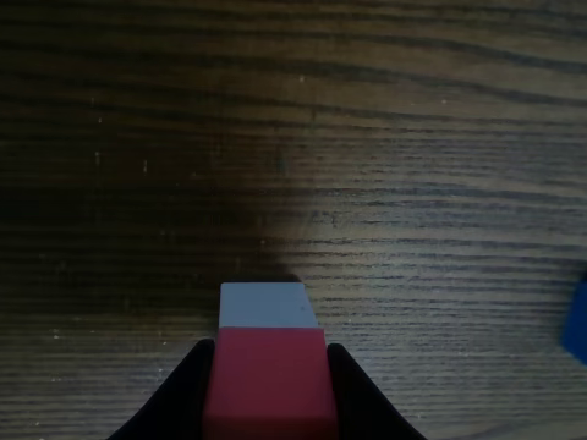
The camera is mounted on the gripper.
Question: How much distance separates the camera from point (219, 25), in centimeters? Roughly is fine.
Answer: 10 cm

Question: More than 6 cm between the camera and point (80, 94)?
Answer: yes

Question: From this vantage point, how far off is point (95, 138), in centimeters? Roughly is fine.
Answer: 10 cm

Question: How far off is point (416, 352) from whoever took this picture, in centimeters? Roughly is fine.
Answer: 14 cm

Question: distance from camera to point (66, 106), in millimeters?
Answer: 101 mm

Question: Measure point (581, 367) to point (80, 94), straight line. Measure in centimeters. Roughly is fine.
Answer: 19 cm

